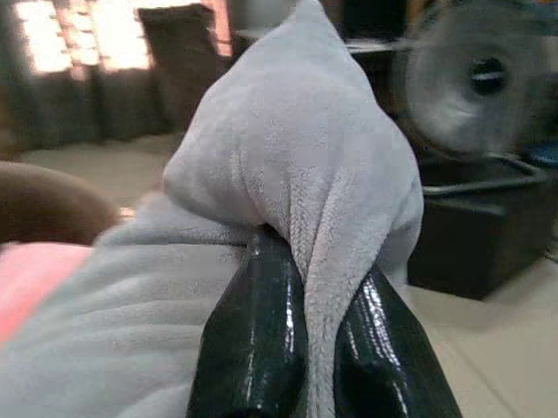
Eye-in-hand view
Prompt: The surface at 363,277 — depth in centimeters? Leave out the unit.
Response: 6.8

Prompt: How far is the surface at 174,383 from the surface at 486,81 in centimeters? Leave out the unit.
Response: 109.8

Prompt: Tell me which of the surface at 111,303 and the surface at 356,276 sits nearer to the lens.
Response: surface at 356,276

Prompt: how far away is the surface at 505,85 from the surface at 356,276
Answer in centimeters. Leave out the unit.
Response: 113.1

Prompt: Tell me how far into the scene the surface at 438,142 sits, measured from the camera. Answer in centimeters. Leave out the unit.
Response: 104.5

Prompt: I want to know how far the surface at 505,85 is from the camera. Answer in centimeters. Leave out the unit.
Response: 100.5

